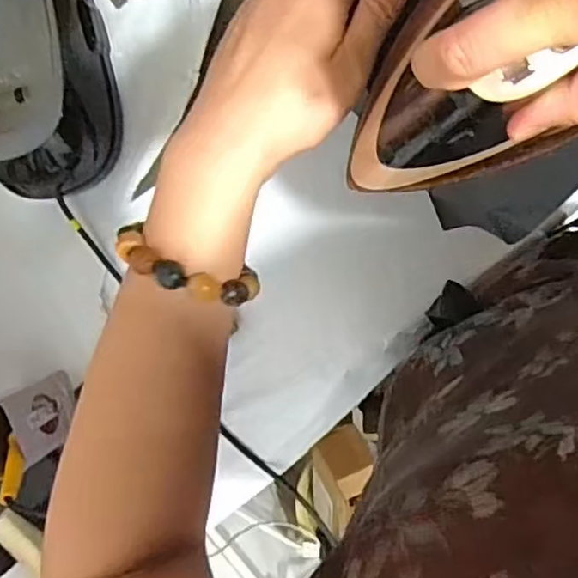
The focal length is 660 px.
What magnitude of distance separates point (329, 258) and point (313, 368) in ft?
0.37

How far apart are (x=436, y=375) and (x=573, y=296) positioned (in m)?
0.10

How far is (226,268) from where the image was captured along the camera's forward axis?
32.4 cm

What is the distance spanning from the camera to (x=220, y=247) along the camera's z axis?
0.32 m

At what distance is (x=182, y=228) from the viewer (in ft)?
1.03

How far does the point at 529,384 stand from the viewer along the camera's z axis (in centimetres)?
29.9

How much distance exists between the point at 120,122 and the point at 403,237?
32.6 cm

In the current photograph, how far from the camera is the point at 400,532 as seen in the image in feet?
0.81

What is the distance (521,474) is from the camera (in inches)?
9.32

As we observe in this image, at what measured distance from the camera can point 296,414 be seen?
699 mm

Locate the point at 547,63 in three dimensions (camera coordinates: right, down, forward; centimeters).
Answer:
(8.2, -7.2, 19.9)

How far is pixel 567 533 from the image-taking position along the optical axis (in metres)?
0.21

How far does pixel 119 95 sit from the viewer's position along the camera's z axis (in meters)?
0.70

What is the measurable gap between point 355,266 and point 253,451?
22.3 centimetres

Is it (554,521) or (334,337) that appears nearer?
(554,521)

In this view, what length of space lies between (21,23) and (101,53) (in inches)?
3.26

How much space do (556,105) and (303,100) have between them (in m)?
0.12

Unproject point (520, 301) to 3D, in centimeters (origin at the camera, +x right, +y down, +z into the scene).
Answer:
(14.8, 0.7, 41.3)

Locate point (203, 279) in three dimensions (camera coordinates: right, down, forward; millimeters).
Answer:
(-39, -5, 309)
